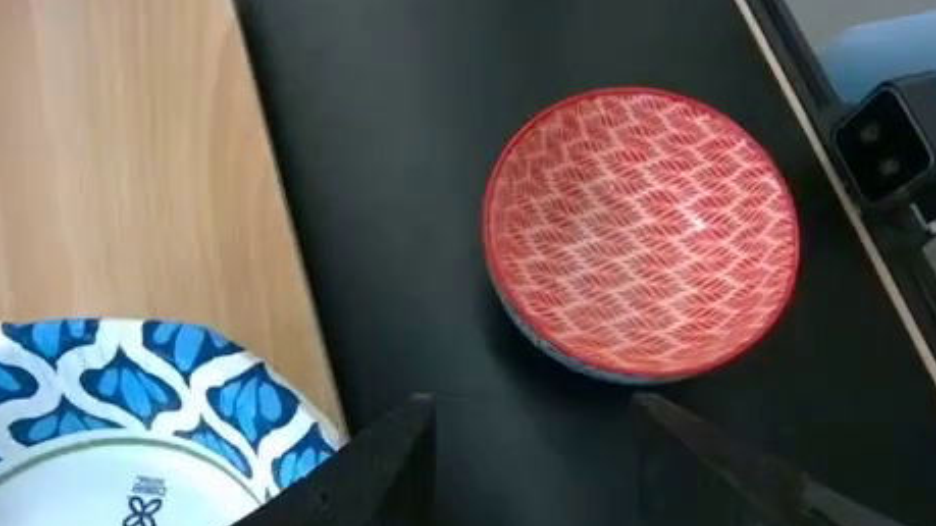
Would the hand remain short of the red patterned bowl at column 643, row 231 following a 32 cm forward move along its axis? (yes/no)
no

So is the red patterned bowl at column 643, row 231 left of the fingers, or right of them? Tell me briefly.
Right, judging by the image.

